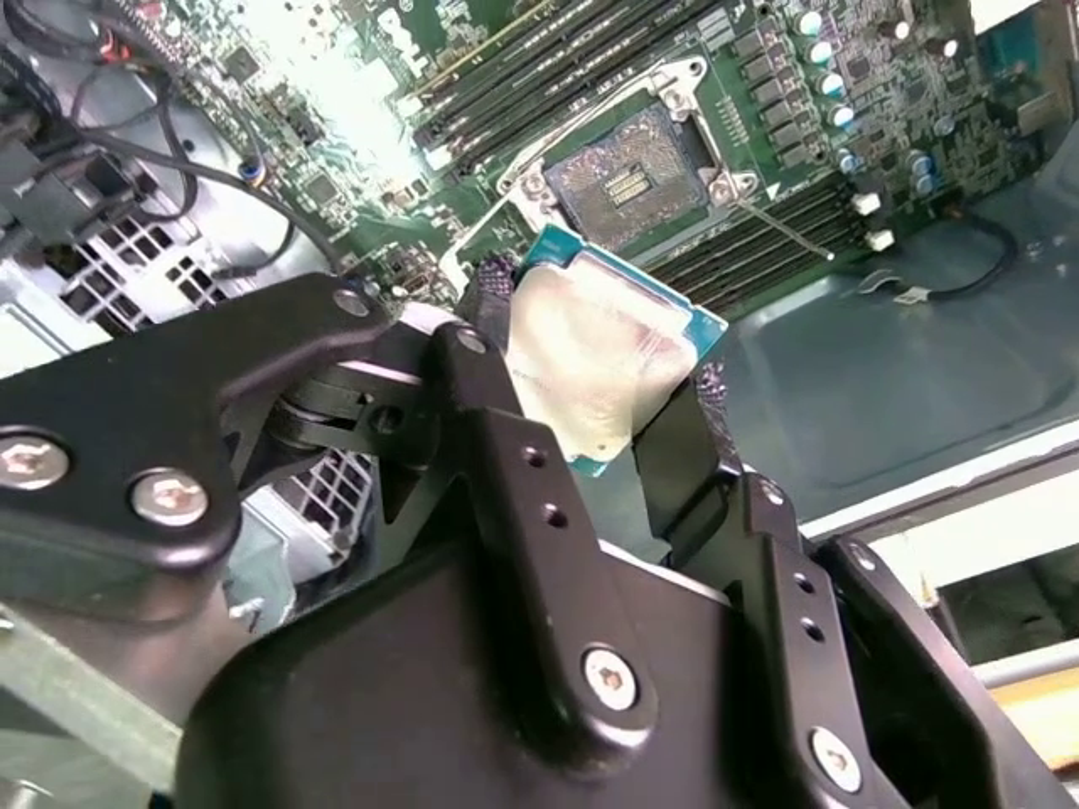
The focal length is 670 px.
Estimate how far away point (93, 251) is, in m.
0.287
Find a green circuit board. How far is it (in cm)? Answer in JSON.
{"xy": [683, 130], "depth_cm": 28.9}
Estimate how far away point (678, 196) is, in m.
0.304
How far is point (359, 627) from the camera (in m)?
0.062
